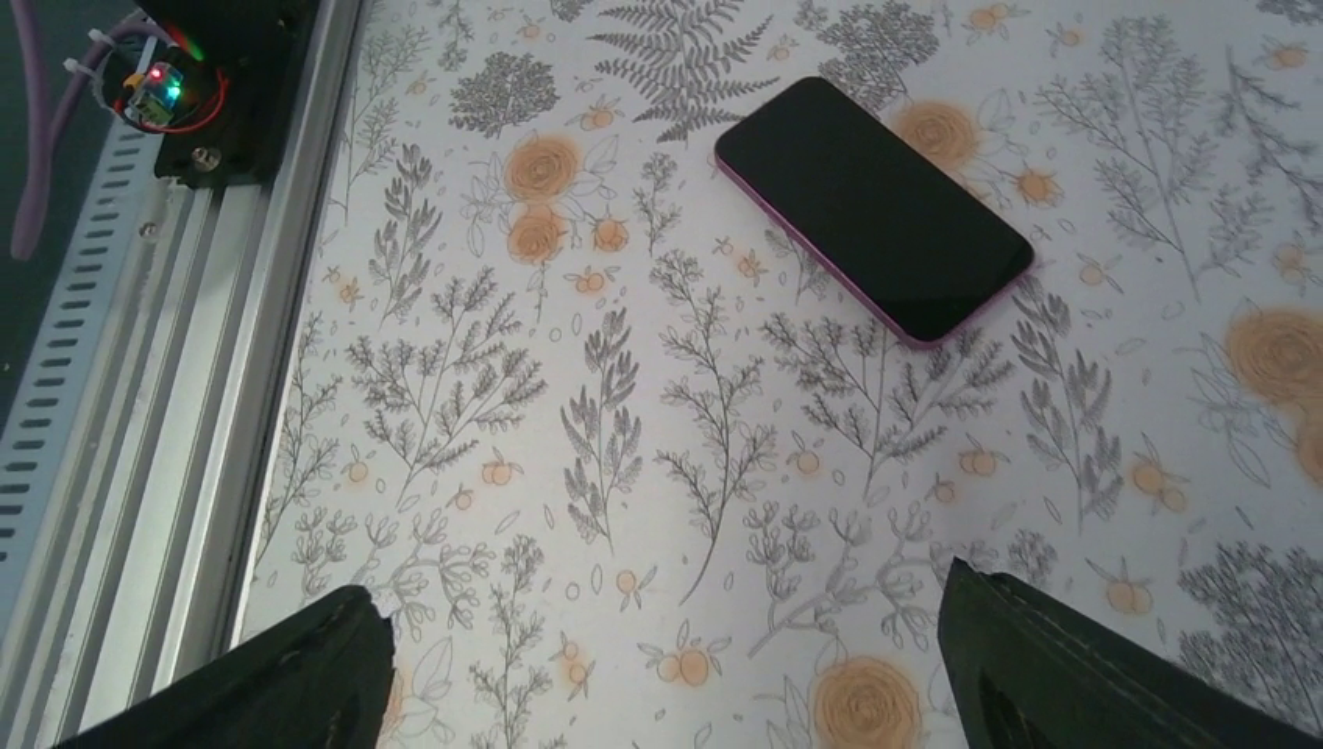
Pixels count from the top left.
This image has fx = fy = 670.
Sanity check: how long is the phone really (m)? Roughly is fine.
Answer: 0.14 m
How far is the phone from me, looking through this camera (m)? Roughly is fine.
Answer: 0.29 m
